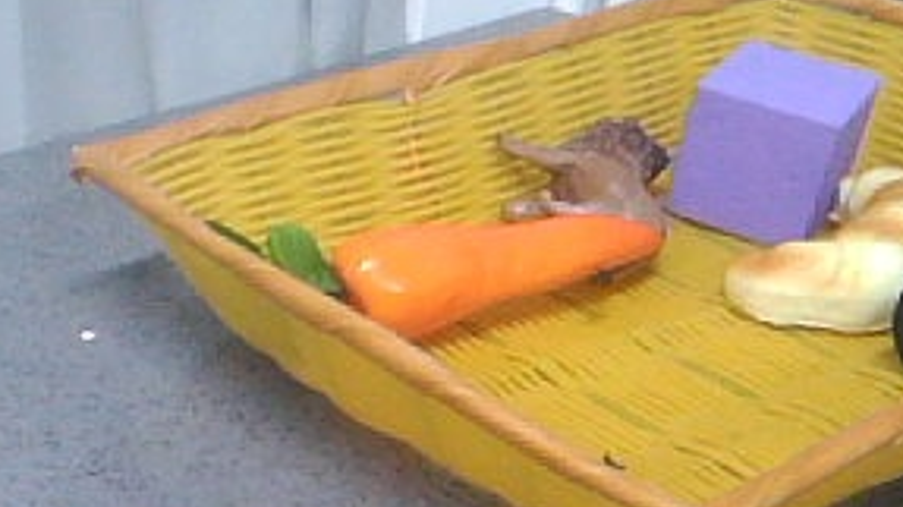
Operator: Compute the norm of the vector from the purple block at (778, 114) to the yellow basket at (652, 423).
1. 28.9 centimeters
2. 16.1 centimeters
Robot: 2
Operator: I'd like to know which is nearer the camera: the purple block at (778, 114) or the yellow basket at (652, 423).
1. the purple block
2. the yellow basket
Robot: 2
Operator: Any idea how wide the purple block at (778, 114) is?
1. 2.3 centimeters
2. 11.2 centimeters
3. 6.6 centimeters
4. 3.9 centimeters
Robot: 3
